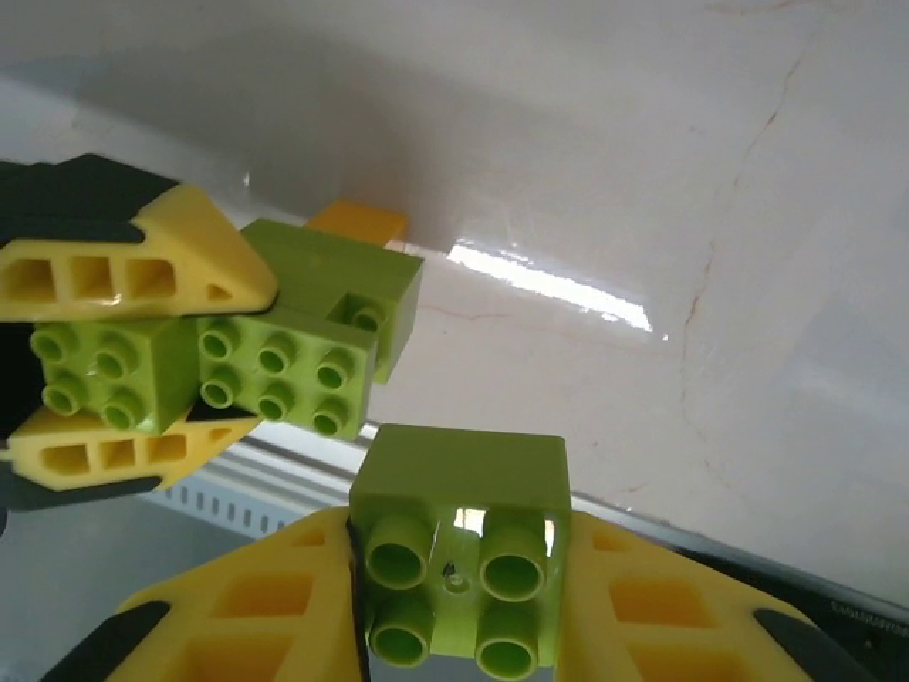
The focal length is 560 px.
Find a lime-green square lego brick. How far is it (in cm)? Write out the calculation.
Location: (294, 368)
Edge pixels: (200, 344), (369, 387)
Apparent size = √((369 − 200)² + (387 − 344)²) = 174 px
True size ≈ 4.6 cm
Distance from the camera = focal length × true size / apparent size = 560 × 4.6 / 174 = 14.8 cm
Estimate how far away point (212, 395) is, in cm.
15.4
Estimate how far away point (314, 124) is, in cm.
22.1
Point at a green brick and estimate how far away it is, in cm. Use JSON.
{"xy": [131, 372], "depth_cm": 13.6}
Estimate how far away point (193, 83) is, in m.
0.222
